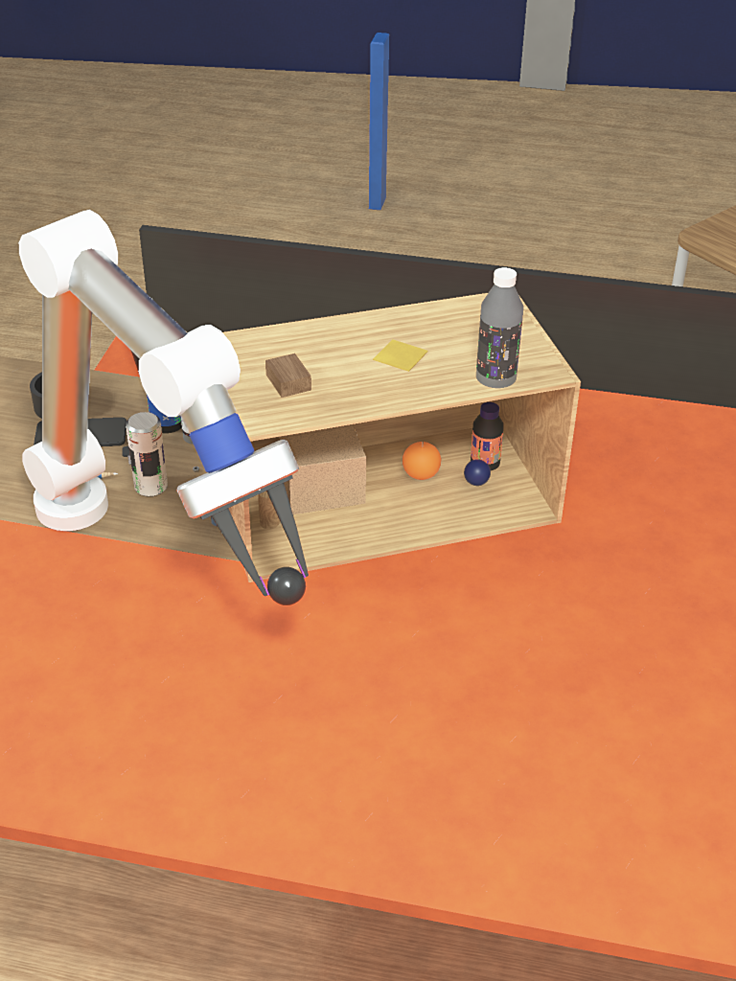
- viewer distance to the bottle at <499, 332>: 1.81m
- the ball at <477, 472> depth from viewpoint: 2.08m
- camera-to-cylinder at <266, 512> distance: 2.00m
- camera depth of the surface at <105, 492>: 2.05m
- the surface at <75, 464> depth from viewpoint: 1.97m
